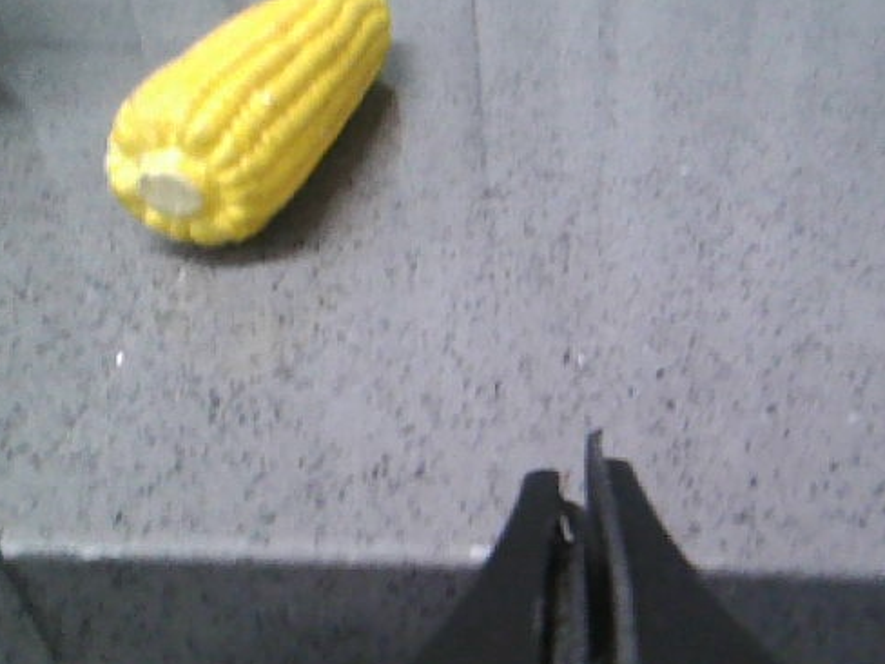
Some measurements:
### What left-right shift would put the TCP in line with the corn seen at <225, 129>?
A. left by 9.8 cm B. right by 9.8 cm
A

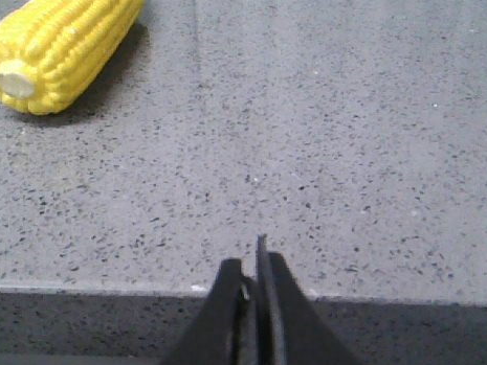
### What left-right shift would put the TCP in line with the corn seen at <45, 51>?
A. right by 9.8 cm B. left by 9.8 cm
B

